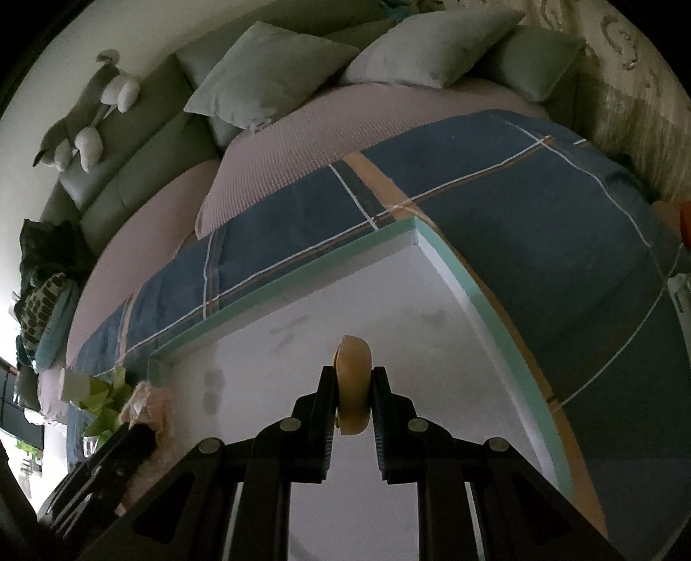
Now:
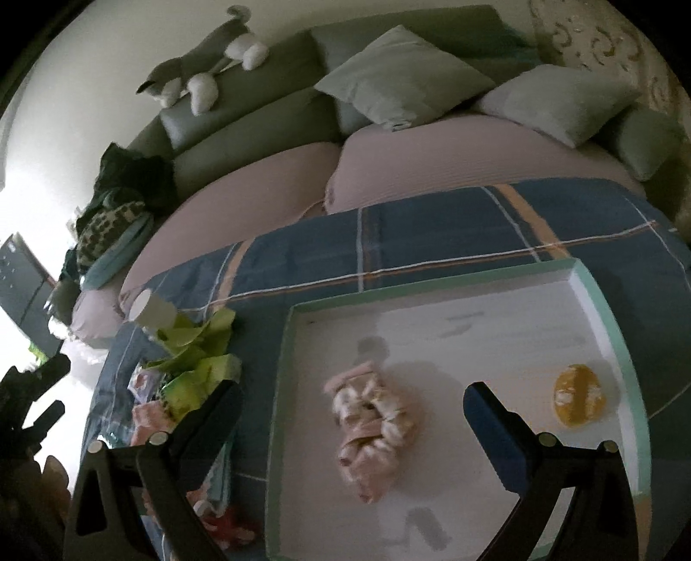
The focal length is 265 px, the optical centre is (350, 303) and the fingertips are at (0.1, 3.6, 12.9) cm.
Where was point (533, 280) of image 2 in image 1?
[365, 259]
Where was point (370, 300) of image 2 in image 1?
[202, 333]
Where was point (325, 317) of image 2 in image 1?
[179, 357]
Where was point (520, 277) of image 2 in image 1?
[346, 261]
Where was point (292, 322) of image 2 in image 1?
[152, 370]
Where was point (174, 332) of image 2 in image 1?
[90, 399]
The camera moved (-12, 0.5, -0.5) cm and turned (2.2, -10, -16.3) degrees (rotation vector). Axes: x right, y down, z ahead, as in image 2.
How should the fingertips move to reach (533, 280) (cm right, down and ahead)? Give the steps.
Same point in image 1: (365, 259)
Lens distortion: too large to triangulate
Depth ≈ 20.9 cm
Right of the camera ≈ 17.5 cm
Down from the camera ≈ -2.2 cm
From the fingertips = (right, down, depth) - fingertips = (17.5, -2.2, 20.9) - (0.1, 3.6, 12.9) = (17.4, -5.8, 8.0) cm
Would closing now pinch that exact spot? no
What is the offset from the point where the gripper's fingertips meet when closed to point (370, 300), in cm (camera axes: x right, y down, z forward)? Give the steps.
Same point in image 1: (202, 333)
Lens distortion: too large to triangulate
Depth ≈ 24.4 cm
Right of the camera = (x - centre x) * depth / focal length = (370 - 350) * 24.4 / 265 = 1.8 cm
Down from the camera = (y - centre y) * depth / focal length = (300 - 303) * 24.4 / 265 = -0.3 cm
From the fingertips = (right, down, depth) - fingertips = (1.8, -0.3, 24.4) - (0.1, 3.6, 12.9) = (1.7, -3.9, 11.5) cm
Would closing now pinch that exact spot? no
